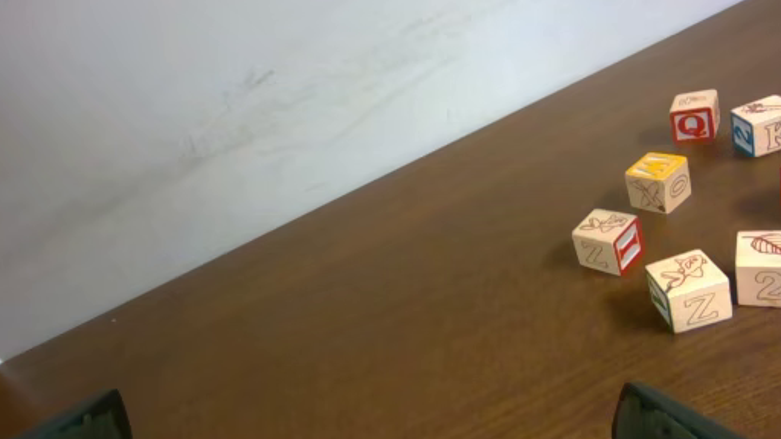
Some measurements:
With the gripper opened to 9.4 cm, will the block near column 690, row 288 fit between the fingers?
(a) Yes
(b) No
a
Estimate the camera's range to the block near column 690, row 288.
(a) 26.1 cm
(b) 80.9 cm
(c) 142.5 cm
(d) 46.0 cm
a
